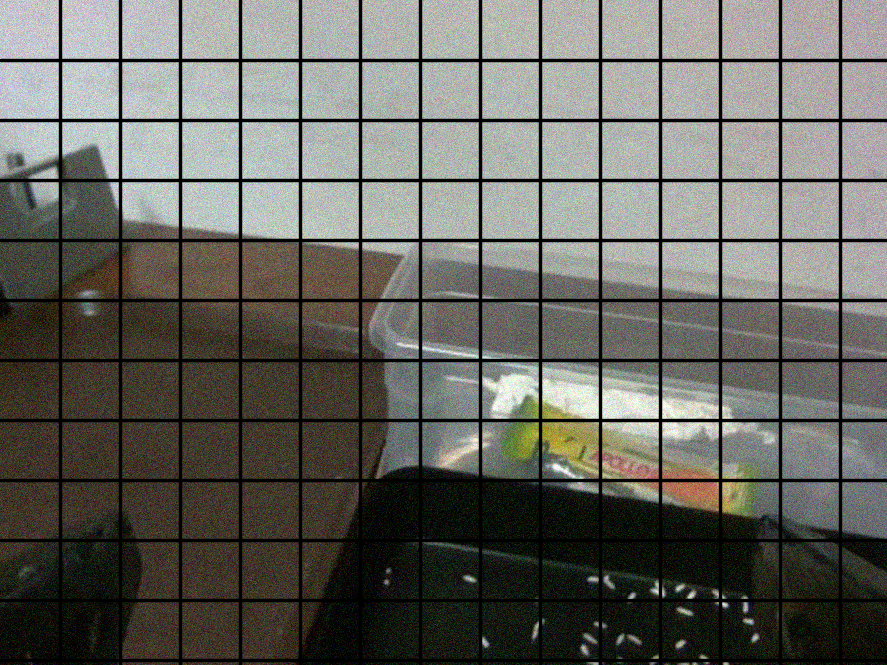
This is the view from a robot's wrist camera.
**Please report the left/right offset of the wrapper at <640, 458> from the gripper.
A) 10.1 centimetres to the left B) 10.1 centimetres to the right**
B

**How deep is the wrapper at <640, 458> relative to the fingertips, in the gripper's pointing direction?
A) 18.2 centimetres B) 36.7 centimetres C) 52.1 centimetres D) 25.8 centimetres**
A

